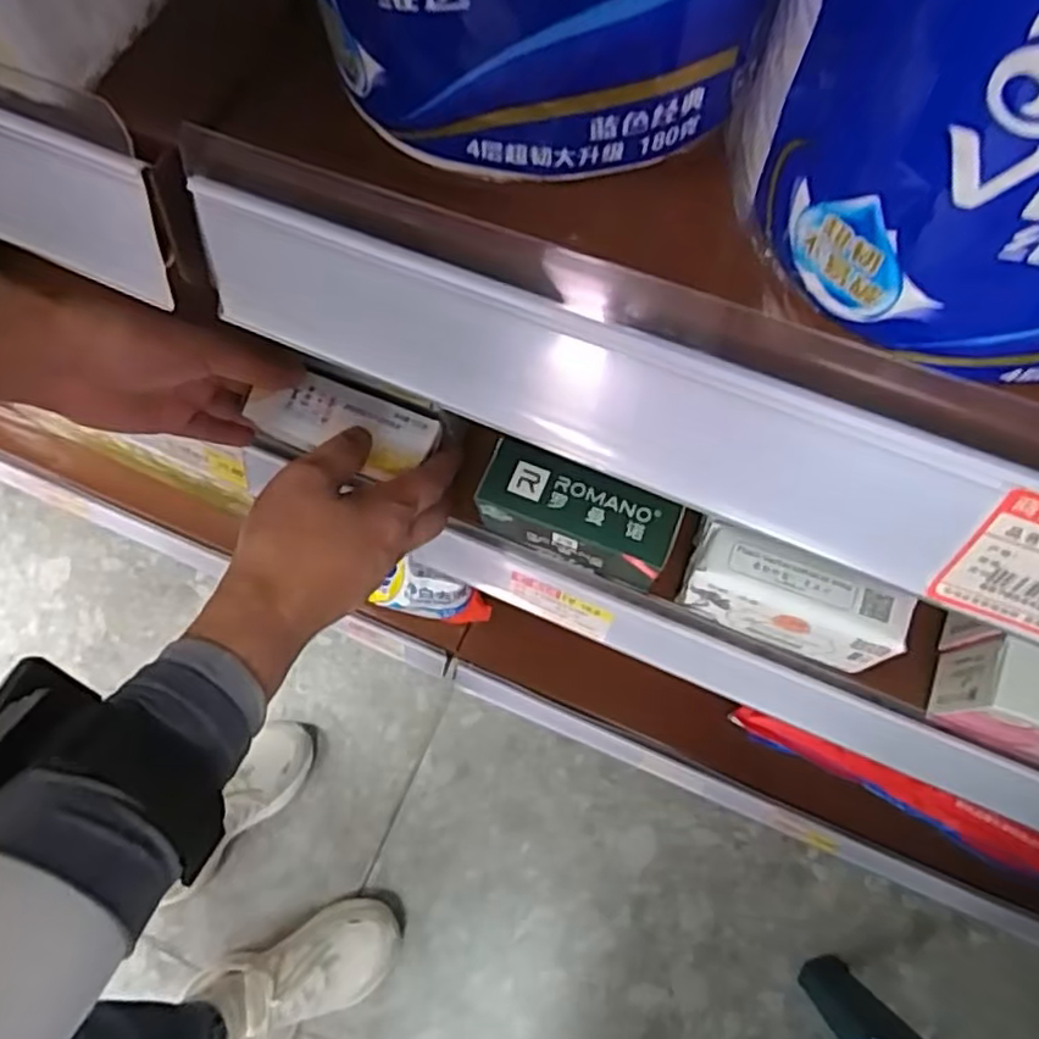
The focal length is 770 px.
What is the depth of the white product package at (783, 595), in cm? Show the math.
Opposite edges: (689, 562), (906, 645)
Real span ~ 11.7 cm
Span in the image = sqrt((906 - 689)**2 + (645 - 562)**2) = 232 px
Distance from the camera = focal length * real span / span in the image = 770 * 11.7 / 232 = 38.8 cm
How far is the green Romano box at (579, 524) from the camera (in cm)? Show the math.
Opposite edges: (480, 479), (671, 553)
Real span ~ 10.7 cm
Span in the image = sqrt((671 - 480)**2 + (553 - 479)**2) = 205 px
Distance from the camera = focal length * real span / span in the image = 770 * 10.7 / 205 = 40.2 cm
